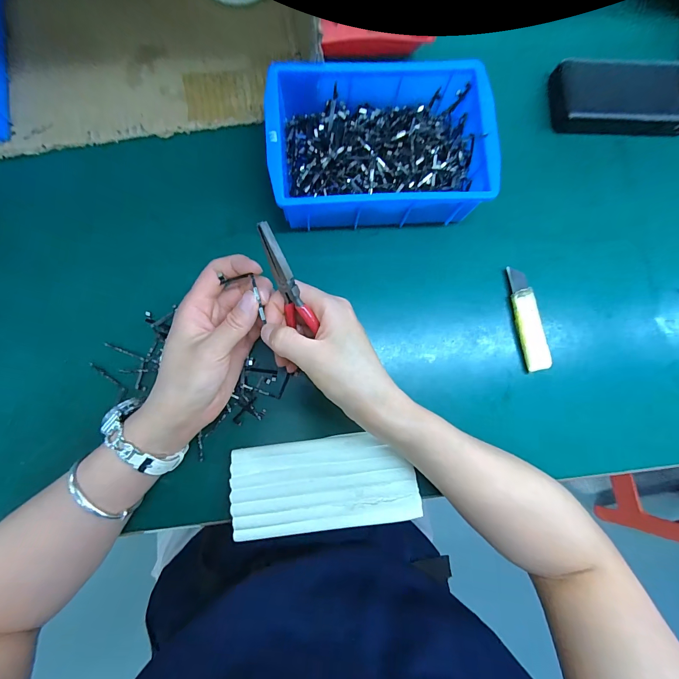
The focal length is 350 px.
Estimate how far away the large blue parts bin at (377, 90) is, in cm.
33.5
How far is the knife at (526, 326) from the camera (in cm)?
35.1
